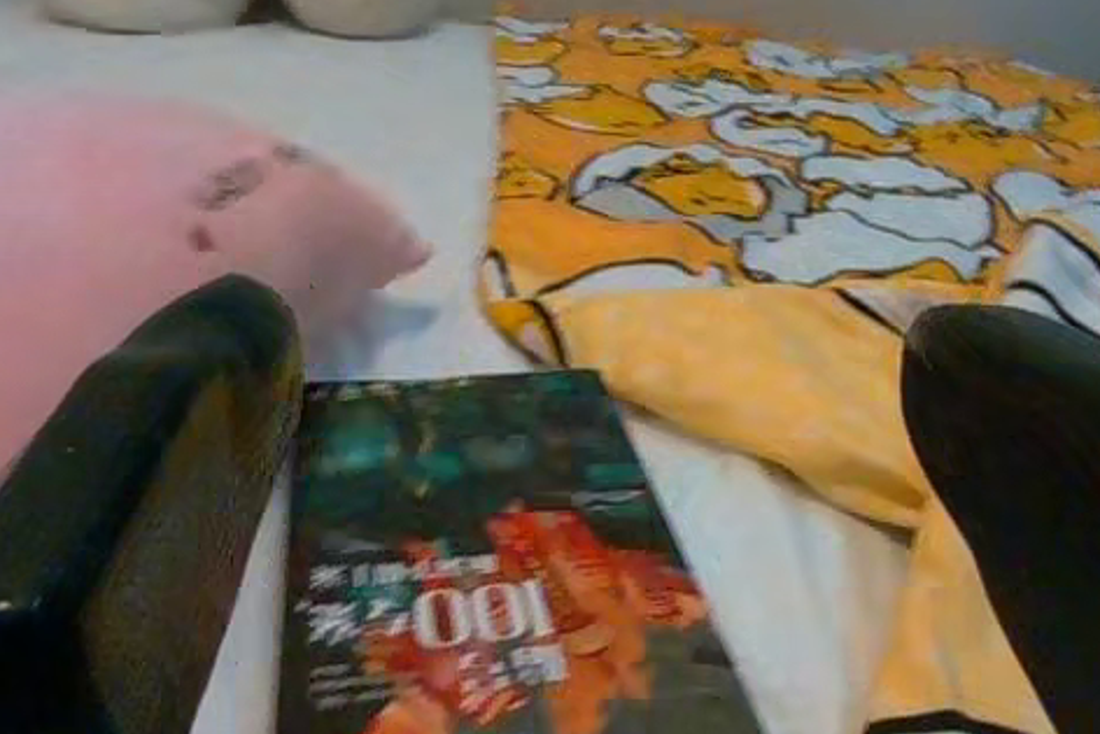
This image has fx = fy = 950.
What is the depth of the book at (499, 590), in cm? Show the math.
True size: about 13.9 cm
Opposite edges: (287, 598), (695, 584)
Size in the image = sqrt((695 - 287)^2 + (598 - 584)^2) = 408 px
Distance from the camera = focal length * true size / size in the image = 950 * 13.9 / 408 = 32.4 cm
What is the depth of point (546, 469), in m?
0.383
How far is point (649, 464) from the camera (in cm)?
40.2
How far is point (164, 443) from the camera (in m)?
0.069
